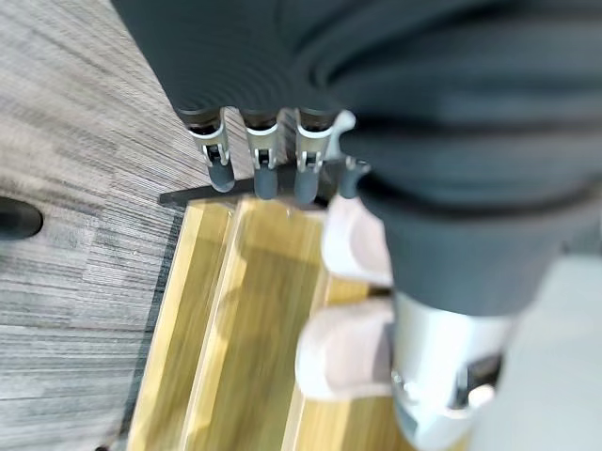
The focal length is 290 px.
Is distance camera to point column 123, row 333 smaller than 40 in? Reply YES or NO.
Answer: YES.
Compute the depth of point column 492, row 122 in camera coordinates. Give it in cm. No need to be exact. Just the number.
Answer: 5
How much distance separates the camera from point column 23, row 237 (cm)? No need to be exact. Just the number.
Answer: 45
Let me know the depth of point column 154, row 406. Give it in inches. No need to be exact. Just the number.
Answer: 21
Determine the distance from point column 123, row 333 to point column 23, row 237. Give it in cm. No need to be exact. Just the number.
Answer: 24
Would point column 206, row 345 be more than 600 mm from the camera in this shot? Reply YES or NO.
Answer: NO.
